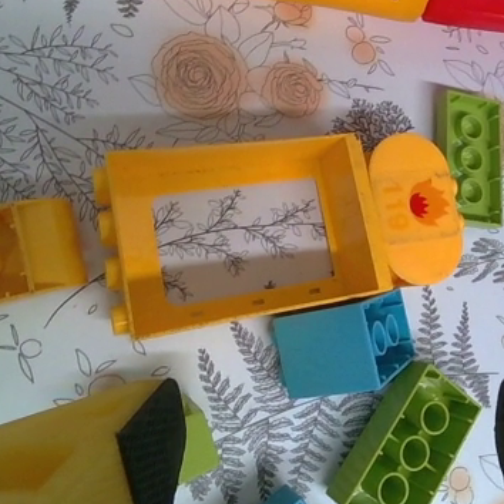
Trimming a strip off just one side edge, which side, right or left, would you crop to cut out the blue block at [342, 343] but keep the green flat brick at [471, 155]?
left
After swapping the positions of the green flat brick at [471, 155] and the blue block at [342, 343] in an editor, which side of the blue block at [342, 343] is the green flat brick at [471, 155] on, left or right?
left
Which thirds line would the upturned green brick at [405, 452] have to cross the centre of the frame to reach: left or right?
left
